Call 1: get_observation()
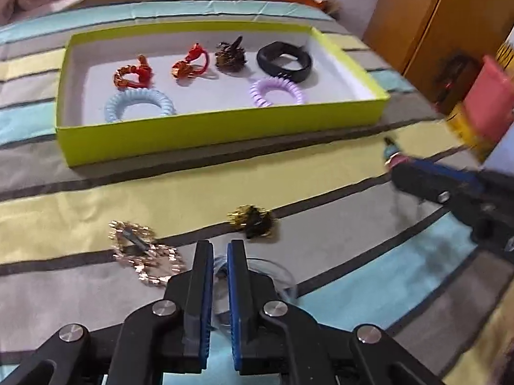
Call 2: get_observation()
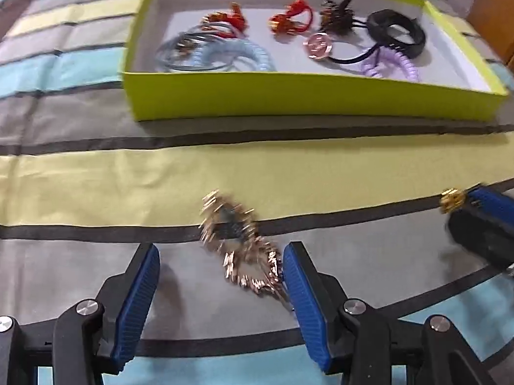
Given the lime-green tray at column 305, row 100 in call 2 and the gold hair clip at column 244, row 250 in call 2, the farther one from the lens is the lime-green tray.
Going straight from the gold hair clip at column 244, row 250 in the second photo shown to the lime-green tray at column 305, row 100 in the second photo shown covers 3 in.
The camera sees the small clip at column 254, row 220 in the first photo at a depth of 7 in.
